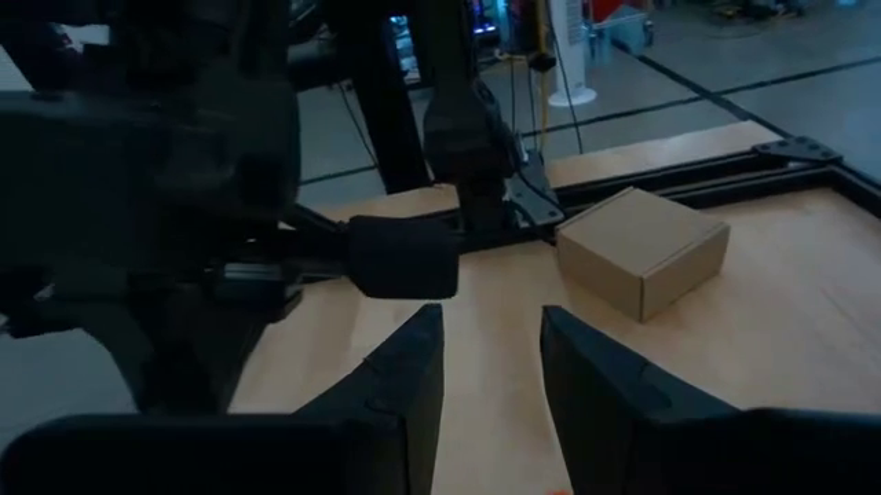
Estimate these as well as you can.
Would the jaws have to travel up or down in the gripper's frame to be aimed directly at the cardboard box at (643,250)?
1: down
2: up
1: down
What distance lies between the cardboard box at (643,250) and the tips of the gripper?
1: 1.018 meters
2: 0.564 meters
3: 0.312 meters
3: 0.312 meters
